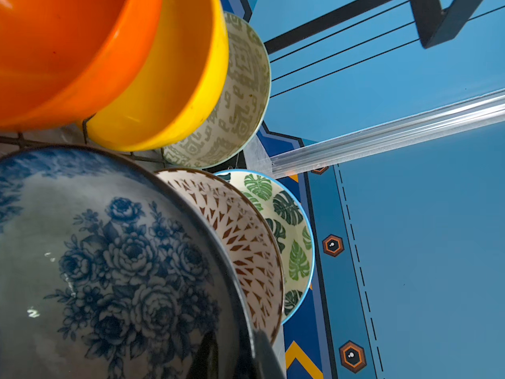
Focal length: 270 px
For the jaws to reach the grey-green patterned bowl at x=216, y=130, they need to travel 21 millimetres to the left, 23 millimetres up and 196 millimetres forward.
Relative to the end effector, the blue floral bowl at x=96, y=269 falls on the left.
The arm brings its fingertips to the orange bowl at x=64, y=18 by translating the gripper 79 millimetres to the left, 100 millimetres up and 78 millimetres forward.
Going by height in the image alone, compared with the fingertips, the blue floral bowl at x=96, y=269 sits higher.
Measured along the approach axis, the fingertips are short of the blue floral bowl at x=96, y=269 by 29 millimetres.
